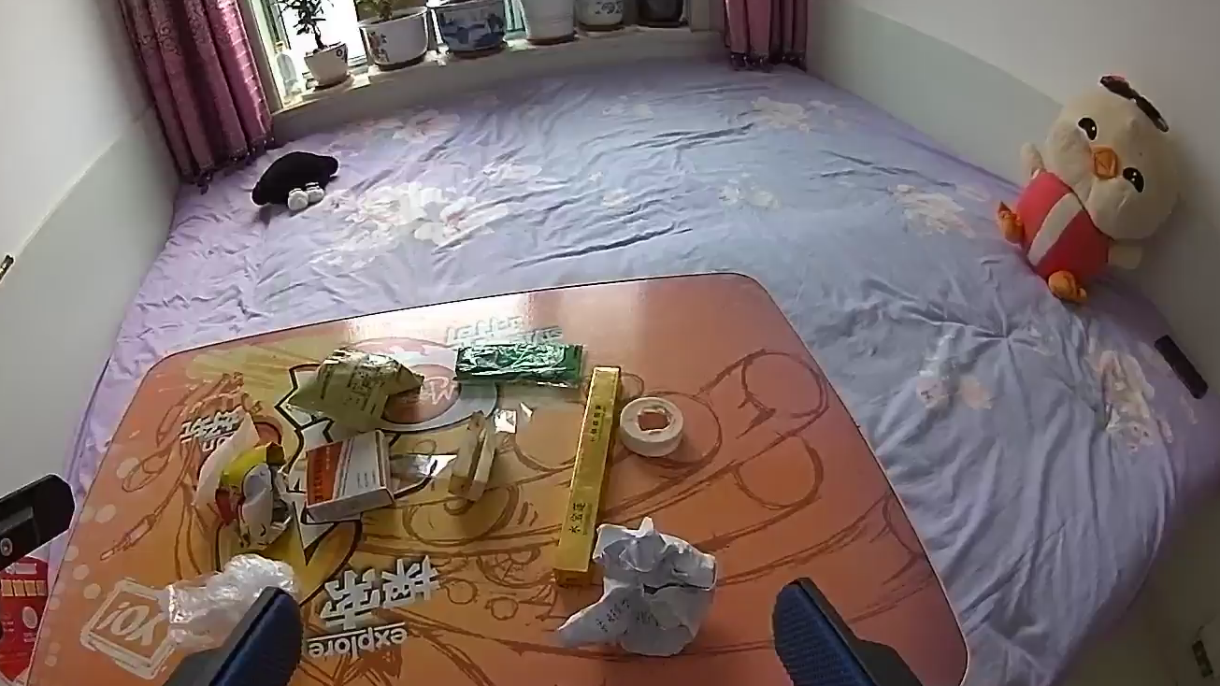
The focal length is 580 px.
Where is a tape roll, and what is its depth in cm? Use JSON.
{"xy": [654, 437], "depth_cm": 33.7}
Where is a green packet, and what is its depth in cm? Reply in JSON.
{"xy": [483, 362], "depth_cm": 40.4}
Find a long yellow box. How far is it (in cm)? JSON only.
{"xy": [577, 535], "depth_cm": 29.2}
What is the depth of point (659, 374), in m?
0.39
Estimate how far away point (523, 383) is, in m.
0.40
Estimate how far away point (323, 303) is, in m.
0.95
